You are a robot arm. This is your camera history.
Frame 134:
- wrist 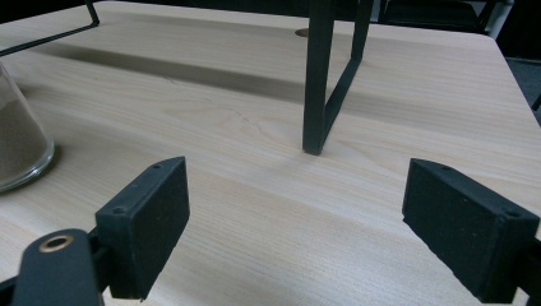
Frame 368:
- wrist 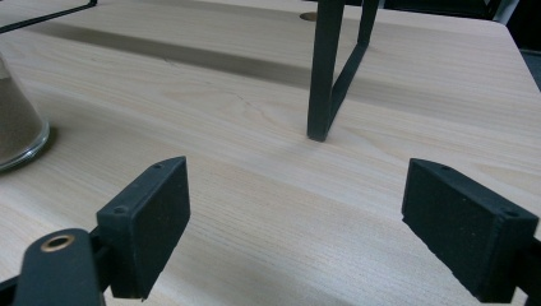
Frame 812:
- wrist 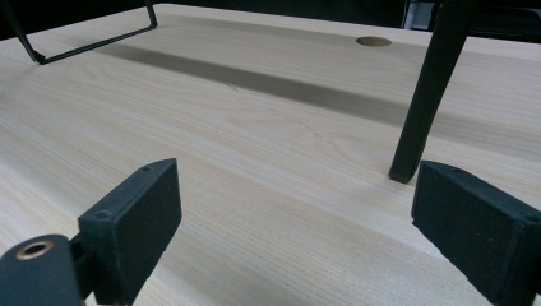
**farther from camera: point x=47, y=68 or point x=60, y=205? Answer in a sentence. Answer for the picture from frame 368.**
Point x=47, y=68 is farther.

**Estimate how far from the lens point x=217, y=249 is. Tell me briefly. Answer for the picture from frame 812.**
Close to 9.4 centimeters.

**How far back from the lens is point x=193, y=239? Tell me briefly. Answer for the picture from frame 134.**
9.8 centimeters or so.

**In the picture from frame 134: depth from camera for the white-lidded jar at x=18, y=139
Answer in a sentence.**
It's roughly 11.3 centimeters from the lens.

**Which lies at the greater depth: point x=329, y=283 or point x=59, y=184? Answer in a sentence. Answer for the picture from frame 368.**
Point x=59, y=184 is the more distant one.

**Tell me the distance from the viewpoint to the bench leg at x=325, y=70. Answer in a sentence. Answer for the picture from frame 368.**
The depth is 10.3 centimeters.

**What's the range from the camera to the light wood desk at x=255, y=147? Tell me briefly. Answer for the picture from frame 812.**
Roughly 14.0 centimeters.

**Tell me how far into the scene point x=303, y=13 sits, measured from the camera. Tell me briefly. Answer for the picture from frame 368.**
About 29.1 centimeters.

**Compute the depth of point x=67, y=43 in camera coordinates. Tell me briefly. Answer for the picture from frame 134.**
Roughly 28.0 centimeters from the viewpoint.

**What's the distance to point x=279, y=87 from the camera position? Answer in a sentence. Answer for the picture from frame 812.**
The depth is 19.5 centimeters.

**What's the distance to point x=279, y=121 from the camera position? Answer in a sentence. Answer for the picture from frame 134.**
It's roughly 15.6 centimeters from the lens.

